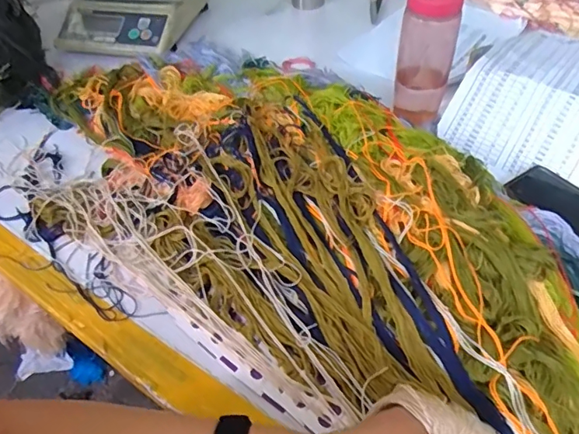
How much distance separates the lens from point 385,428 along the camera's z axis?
325 mm

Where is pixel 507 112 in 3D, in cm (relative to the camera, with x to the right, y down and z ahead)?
(27.1, -13.1, 63.5)

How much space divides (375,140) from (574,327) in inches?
10.25

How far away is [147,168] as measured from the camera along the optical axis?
0.604m

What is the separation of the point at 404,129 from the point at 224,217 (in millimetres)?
233

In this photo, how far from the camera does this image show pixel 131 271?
0.538 meters

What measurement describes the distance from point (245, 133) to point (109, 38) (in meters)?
0.411

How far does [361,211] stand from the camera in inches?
20.06

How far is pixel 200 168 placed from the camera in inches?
22.91

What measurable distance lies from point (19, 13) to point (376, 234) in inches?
26.24

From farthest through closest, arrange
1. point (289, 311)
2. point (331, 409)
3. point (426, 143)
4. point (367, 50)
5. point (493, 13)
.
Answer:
1. point (493, 13)
2. point (367, 50)
3. point (426, 143)
4. point (289, 311)
5. point (331, 409)

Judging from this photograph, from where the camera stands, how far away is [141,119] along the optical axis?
0.668 meters

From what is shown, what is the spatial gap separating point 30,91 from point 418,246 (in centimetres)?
60.1

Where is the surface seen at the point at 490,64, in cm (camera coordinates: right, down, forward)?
(25.7, -19.7, 65.2)

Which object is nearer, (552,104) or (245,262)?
(245,262)

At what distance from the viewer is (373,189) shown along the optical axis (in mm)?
522

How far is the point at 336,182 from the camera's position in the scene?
20.91 inches

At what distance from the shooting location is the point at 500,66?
64.8 centimetres

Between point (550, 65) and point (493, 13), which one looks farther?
point (493, 13)

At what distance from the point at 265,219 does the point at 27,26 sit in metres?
0.554

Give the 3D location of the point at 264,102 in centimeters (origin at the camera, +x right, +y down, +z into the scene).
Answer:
(-3.1, -14.0, 61.9)

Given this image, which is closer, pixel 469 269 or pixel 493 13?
pixel 469 269

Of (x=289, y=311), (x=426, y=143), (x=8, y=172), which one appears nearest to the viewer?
(x=289, y=311)
